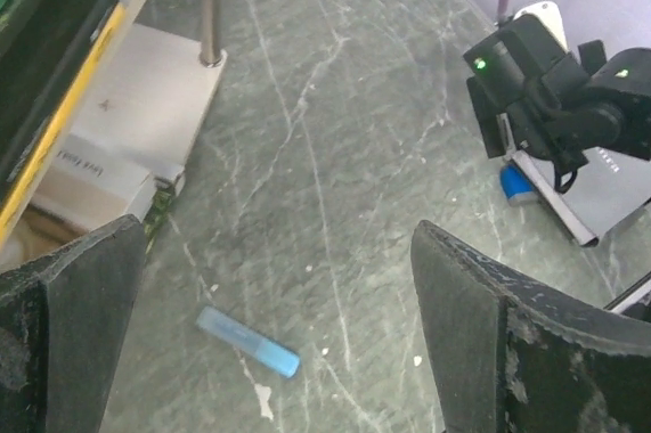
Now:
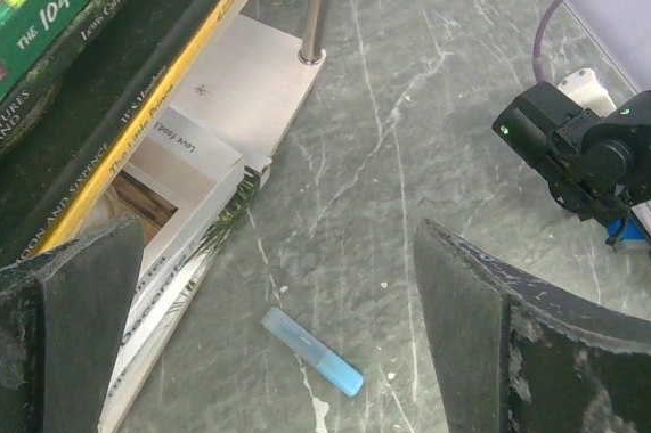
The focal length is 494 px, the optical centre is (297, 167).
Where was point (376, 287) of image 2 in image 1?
[302, 272]
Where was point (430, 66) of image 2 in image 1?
[329, 53]
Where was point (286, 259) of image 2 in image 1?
[213, 258]
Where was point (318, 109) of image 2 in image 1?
[227, 109]
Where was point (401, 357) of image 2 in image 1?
[332, 332]
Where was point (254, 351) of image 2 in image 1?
[193, 351]
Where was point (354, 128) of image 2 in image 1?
[263, 122]
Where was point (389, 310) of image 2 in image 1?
[316, 291]
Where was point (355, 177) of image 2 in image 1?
[270, 170]
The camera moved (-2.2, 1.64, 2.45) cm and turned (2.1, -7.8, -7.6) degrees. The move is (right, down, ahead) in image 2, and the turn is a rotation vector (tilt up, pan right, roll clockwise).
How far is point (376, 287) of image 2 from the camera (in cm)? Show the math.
Match in image 1: (302, 272)
Lens distortion: small
Corrected for the turn = (302, 272) rotated by (-2.1, 7.8, 7.6) degrees = (354, 296)
Disparity in x = 354 - 376 = -22 px
Pixels from centre = 354 - 297 = 57 px
Depth = (focal length * move right - pixels from centre * move ahead) / disparity = (494 * (-2.2) - 57 * 2.45) / (-22) = (-1086.8 - 139.65) / (-22) = -1226.45 / (-22) = 55.7 cm
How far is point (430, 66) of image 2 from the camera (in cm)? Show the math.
Match in image 1: (329, 53)
Lens distortion: small
Corrected for the turn = (329, 53) rotated by (-2.1, 7.8, 7.6) degrees = (411, 80)
Disparity in x = 411 - 430 = -19 px
Pixels from centre = 411 - 297 = 114 px
Depth = (focal length * move right - pixels from centre * move ahead) / disparity = (494 * (-2.2) - 114 * 2.45) / (-19) = (-1086.8 - 279.3) / (-19) = -1366.1 / (-19) = 71.9 cm
